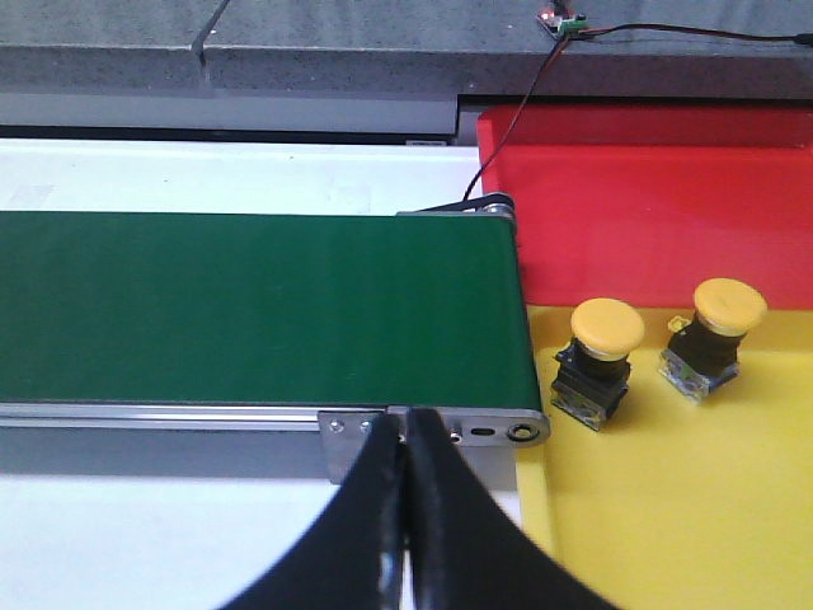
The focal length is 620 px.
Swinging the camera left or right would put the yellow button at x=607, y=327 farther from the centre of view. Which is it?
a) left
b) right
a
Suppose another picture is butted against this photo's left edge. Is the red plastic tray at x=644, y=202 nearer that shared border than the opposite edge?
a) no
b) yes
a
